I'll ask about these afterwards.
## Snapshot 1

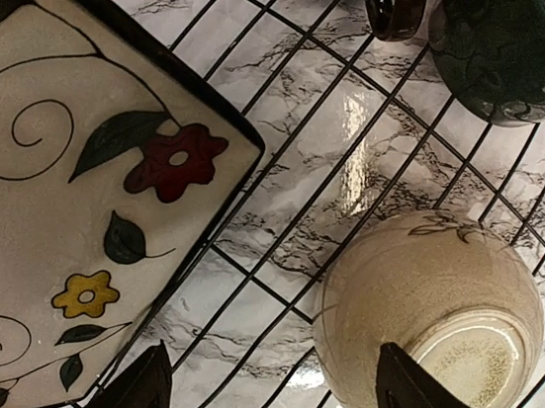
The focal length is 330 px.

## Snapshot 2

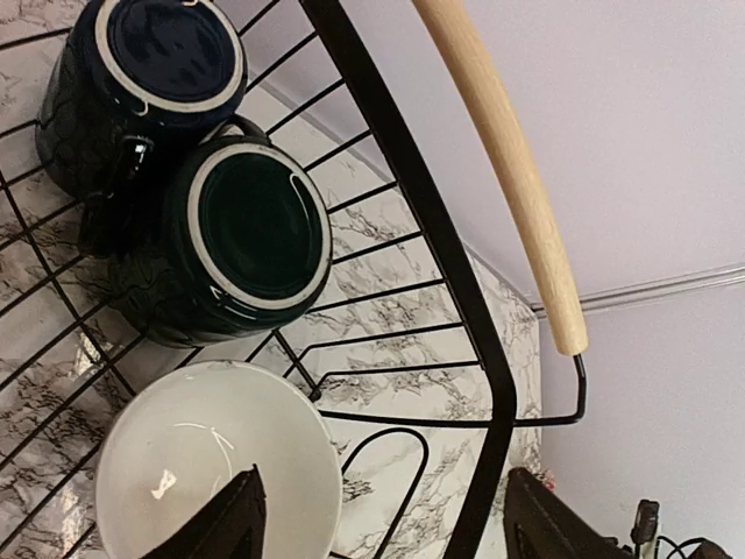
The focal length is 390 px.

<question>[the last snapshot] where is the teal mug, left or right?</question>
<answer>Left</answer>
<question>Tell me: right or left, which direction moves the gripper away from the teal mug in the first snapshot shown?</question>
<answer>Left</answer>
